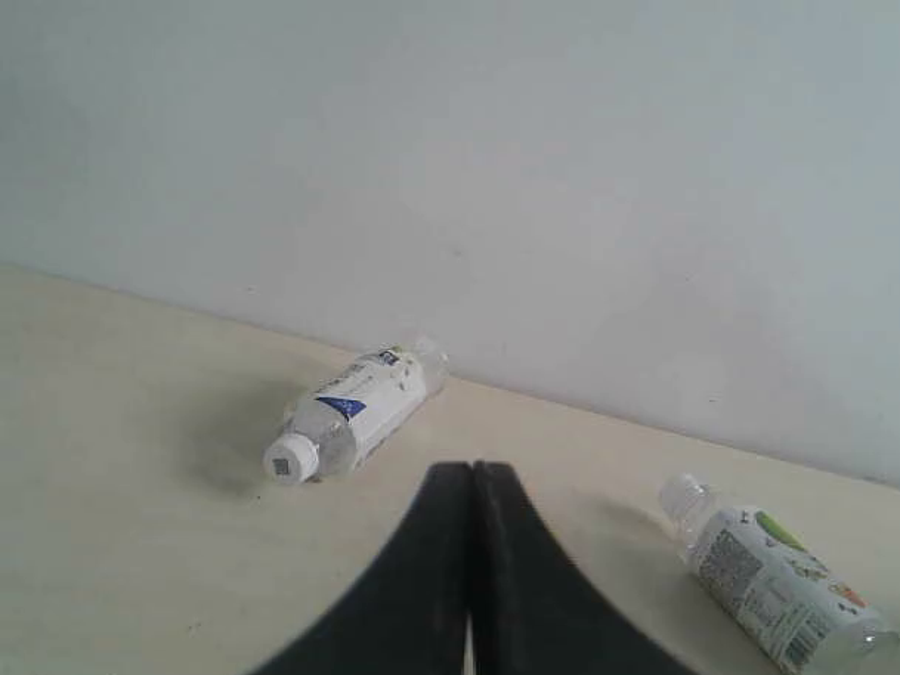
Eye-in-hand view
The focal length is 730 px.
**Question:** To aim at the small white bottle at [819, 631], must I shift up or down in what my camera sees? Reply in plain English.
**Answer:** In my own camera frame, to point at the small white bottle at [819, 631] I have to go down.

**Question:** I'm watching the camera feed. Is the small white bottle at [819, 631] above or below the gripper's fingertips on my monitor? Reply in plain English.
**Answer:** The small white bottle at [819, 631] appears below the gripper's fingertips in the camera image.

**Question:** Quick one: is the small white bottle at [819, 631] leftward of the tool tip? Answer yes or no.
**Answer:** No

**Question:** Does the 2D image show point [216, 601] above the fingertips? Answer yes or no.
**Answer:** No.

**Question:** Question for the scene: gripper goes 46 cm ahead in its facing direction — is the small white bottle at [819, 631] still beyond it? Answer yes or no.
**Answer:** No

